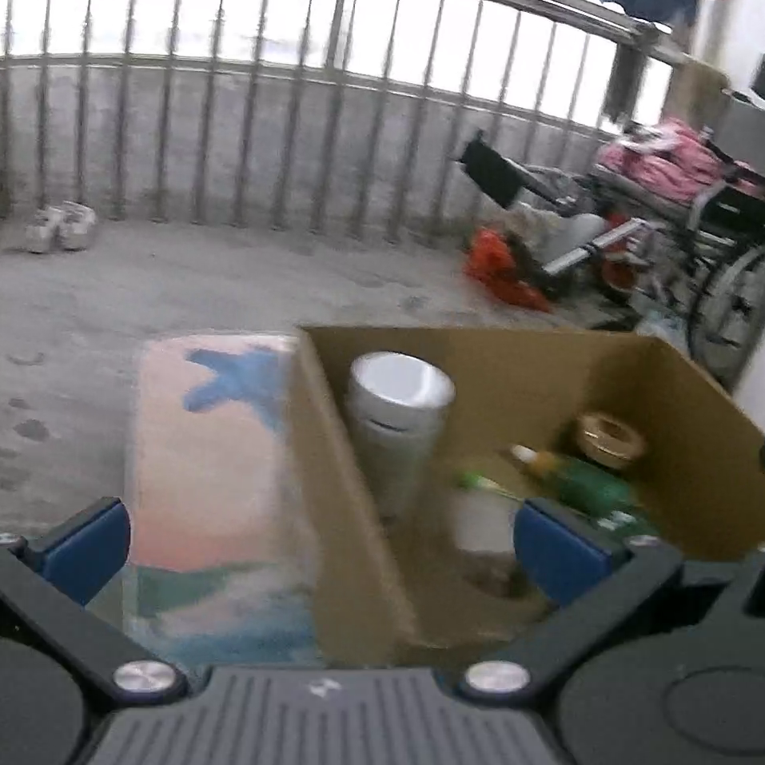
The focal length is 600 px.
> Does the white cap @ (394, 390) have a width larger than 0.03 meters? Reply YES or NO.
YES
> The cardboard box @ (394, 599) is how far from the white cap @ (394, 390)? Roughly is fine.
approximately 0.14 meters
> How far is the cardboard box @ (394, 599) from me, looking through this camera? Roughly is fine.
approximately 0.20 meters
